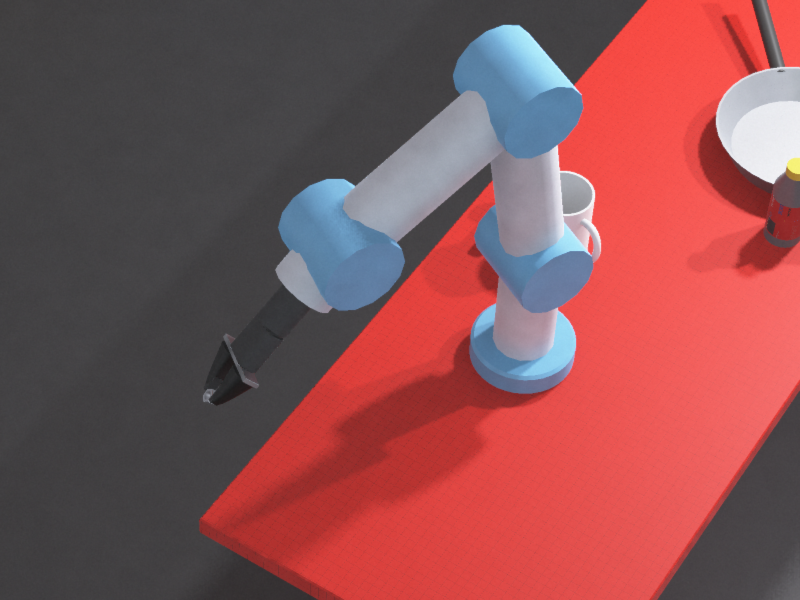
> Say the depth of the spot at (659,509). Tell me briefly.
That's 2.81 m.
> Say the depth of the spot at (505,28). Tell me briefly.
That's 2.56 m.
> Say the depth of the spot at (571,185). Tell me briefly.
That's 3.04 m.
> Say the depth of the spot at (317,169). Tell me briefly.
That's 4.13 m.
